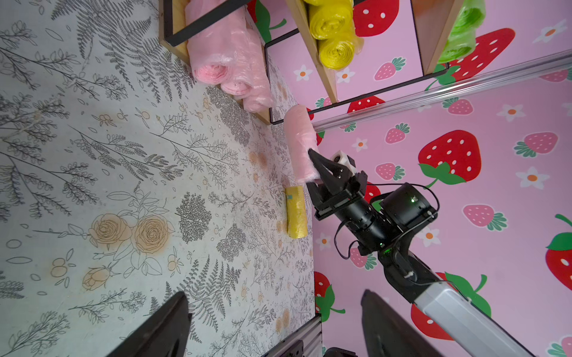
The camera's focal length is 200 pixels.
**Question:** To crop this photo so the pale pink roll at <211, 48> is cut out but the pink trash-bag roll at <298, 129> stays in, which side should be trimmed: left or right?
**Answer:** left

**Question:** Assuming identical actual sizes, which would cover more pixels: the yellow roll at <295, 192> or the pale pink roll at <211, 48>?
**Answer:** the pale pink roll

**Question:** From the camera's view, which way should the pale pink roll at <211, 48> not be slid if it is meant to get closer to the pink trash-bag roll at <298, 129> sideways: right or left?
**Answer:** left

